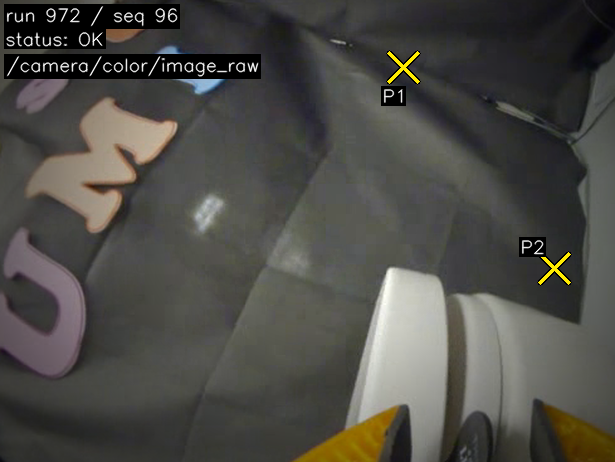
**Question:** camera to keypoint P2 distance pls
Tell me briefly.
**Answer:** Roughly 76.3 centimeters.

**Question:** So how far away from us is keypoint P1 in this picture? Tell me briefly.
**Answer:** Close to 108.1 centimeters.

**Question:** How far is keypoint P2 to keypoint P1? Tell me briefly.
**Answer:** The distance is about 76.3 centimeters.

